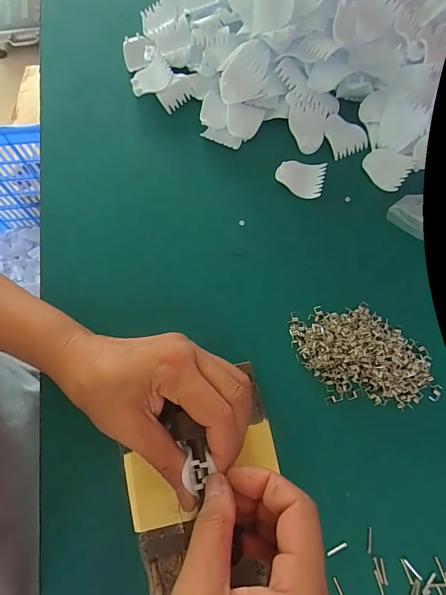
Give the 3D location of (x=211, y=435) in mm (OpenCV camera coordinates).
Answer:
(-7, 81, 204)

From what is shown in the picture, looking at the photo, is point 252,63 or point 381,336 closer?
point 381,336

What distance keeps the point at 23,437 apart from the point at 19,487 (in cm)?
3.8

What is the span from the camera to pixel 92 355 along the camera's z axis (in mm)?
231

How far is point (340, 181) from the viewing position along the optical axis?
0.348 metres

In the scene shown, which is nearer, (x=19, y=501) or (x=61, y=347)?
(x=61, y=347)

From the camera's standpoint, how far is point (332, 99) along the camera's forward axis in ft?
1.209

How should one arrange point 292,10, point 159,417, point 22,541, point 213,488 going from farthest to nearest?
point 292,10 → point 22,541 → point 159,417 → point 213,488

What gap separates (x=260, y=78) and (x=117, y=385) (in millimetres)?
334

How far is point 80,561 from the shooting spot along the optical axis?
9.59 inches

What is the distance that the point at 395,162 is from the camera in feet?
1.139

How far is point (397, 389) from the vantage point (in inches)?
10.90

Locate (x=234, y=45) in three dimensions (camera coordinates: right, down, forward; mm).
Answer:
(12, -265, 365)

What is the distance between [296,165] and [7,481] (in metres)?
0.372

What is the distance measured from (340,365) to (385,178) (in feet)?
0.642

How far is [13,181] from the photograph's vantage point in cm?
91.5

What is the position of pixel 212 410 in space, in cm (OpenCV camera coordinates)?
(-0.6, 6.6, 20.3)

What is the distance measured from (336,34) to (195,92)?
0.148m

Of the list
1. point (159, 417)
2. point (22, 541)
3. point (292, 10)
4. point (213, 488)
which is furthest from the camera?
point (292, 10)

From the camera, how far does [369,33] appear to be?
0.340 meters

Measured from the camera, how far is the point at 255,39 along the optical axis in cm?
35.1

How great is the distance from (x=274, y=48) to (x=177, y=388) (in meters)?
0.339
